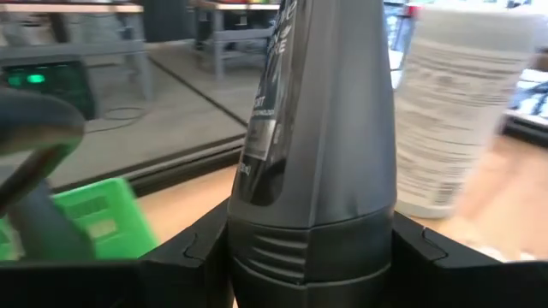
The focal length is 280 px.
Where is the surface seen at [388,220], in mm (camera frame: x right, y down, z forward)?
(28, 16, 68)

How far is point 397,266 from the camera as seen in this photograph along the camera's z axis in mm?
70

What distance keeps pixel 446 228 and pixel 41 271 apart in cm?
35.5

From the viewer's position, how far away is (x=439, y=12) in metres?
0.237

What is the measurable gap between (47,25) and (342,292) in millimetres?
3469

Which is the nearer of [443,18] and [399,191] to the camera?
[443,18]

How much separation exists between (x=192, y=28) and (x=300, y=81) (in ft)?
13.326

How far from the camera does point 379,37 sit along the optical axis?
6.4cm

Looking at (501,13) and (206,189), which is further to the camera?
(206,189)

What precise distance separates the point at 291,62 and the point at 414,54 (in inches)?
9.83

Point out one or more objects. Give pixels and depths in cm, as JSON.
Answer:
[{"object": "small dark bottle", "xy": [317, 128], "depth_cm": 6.2}]

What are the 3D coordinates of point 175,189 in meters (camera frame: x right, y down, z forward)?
(-0.120, 0.040, 0.334)

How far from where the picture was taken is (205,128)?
7.792ft

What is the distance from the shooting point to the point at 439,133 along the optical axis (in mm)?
265

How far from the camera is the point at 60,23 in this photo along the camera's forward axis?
2539 mm

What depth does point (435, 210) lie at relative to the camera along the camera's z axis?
30.6 centimetres

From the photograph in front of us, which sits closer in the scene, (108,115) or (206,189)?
(206,189)

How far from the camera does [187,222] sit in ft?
0.950
